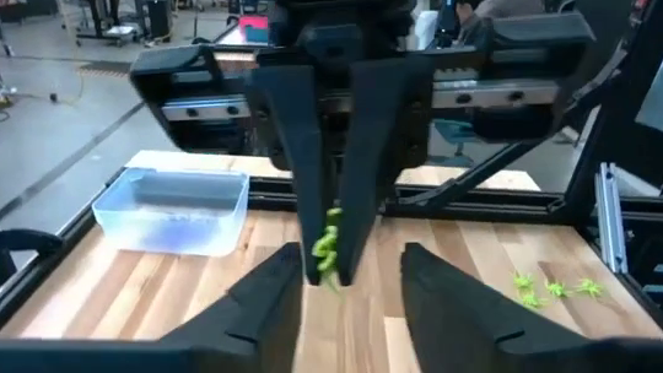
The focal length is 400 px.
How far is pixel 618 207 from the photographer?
56.7cm

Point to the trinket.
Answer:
(329, 231)

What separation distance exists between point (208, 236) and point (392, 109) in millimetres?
422

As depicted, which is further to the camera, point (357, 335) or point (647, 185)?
point (647, 185)

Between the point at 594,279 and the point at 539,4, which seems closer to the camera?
the point at 594,279

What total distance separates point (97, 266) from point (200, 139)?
1.275ft

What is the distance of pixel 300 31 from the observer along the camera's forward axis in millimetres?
175

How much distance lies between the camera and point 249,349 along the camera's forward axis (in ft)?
0.178

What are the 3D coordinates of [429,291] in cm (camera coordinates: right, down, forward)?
(2.0, 2.2, 8.4)

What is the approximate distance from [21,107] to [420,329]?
167.00 inches

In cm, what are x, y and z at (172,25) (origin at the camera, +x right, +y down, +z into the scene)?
(-215.4, -218.2, 532.3)

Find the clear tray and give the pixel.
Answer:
(173, 205)

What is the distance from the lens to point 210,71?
0.179 metres

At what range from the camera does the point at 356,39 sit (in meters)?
0.166

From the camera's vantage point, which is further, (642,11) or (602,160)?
(602,160)

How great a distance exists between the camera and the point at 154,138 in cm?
290.9

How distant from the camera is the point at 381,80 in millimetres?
150

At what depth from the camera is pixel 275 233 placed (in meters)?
0.575

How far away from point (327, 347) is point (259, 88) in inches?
12.88
